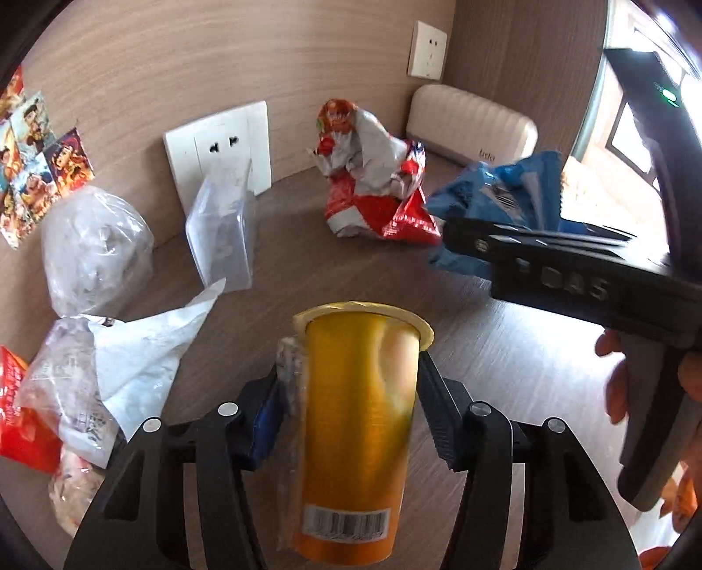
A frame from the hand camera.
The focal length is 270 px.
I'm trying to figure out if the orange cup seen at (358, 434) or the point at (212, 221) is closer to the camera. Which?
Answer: The orange cup seen at (358, 434).
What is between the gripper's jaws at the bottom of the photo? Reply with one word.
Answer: Cup
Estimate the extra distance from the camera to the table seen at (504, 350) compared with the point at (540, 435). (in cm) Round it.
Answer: Approximately 8 centimeters.
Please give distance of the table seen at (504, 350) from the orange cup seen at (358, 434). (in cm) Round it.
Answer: Approximately 12 centimeters.
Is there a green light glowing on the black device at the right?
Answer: Yes, a small green light is glowing near its top.
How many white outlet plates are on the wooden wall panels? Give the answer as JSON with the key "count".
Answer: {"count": 2}
